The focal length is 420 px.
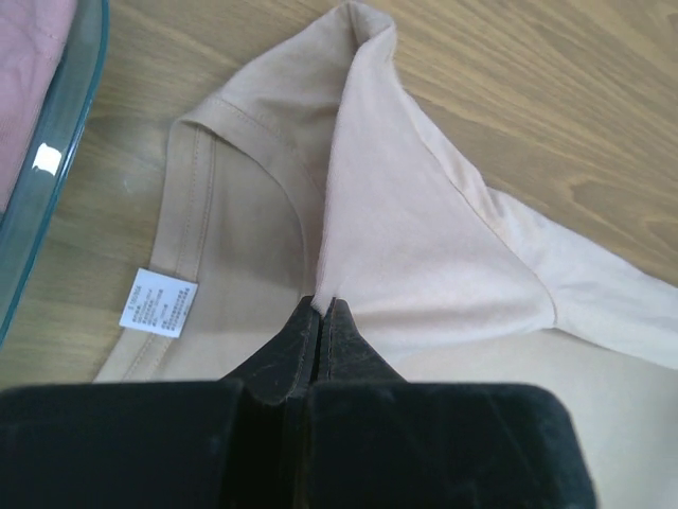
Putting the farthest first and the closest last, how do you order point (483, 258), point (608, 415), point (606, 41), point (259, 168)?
1. point (608, 415)
2. point (606, 41)
3. point (483, 258)
4. point (259, 168)

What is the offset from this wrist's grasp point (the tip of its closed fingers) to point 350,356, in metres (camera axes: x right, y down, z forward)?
(0.008, 0.005, -0.059)

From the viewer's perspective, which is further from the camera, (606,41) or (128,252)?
(606,41)

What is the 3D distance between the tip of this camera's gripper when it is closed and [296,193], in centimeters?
10.6

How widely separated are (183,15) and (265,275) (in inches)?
5.58

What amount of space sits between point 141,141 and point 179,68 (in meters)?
0.042

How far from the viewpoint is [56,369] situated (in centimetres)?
20.7

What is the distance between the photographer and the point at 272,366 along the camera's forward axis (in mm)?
85

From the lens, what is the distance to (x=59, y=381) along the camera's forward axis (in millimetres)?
208

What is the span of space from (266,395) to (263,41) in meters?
0.214

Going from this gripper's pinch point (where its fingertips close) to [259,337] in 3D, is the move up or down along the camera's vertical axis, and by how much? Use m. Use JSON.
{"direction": "down", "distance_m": 0.029}

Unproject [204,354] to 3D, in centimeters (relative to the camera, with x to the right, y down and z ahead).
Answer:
(-7.8, 5.3, 23.4)

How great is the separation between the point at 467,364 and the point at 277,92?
0.232 m

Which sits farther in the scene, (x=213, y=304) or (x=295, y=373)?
(x=213, y=304)

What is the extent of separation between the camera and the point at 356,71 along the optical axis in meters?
0.219

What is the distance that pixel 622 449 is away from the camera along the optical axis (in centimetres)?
40.6

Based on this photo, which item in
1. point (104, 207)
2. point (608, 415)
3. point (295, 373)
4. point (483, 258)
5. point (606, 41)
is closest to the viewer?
point (295, 373)

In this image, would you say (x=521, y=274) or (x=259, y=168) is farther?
(x=521, y=274)

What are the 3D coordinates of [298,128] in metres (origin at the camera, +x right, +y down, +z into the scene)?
(-0.025, -0.074, 0.232)

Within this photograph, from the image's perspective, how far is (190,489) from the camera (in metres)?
0.030

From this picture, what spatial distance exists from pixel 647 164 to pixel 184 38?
38.8 cm

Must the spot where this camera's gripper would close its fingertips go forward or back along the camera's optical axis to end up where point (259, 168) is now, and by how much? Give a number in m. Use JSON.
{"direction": "forward", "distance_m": 0.081}

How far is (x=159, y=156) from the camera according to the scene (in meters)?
0.212

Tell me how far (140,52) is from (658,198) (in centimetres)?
43.3

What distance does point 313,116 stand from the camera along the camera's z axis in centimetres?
23.2

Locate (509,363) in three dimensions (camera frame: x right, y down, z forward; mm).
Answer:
(134, 82, 331)

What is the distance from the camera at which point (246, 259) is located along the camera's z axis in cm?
23.6
